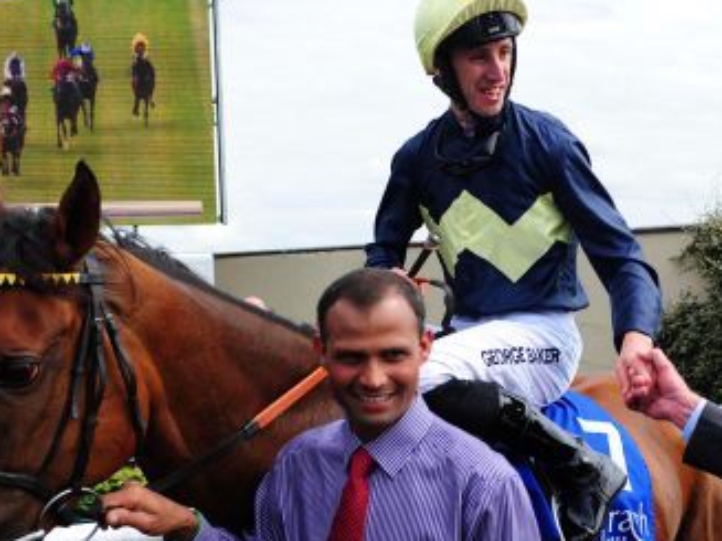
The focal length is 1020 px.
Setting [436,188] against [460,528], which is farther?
[436,188]

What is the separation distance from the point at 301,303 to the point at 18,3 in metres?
5.73

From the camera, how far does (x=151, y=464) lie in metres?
2.24

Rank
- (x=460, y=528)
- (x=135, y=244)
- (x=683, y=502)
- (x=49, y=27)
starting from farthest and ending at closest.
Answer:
(x=49, y=27) → (x=683, y=502) → (x=135, y=244) → (x=460, y=528)

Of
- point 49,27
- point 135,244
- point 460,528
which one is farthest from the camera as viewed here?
point 49,27

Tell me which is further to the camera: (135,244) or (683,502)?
(683,502)

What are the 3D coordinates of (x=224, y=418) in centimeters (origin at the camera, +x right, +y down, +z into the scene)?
(-30, 33, 227)

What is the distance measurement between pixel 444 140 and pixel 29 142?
1331 cm

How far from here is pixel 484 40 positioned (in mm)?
2550

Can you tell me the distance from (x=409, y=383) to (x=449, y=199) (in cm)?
108

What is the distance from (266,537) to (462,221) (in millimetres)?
1113

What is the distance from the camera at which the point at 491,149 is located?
2669 mm

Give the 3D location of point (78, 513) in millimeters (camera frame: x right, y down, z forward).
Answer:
(-524, 456, 1958)

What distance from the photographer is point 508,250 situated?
8.88 ft

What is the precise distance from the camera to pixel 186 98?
50.6 ft

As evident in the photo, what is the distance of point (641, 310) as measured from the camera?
8.27 ft

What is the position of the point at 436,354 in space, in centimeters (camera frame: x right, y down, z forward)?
(19, 21, 253)

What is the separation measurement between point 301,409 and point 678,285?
7.02 metres

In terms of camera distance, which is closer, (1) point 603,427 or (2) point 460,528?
(2) point 460,528

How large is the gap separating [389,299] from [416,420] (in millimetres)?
224

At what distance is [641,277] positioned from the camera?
2.60m

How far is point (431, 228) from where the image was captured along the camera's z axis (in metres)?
2.91

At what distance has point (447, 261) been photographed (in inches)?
113
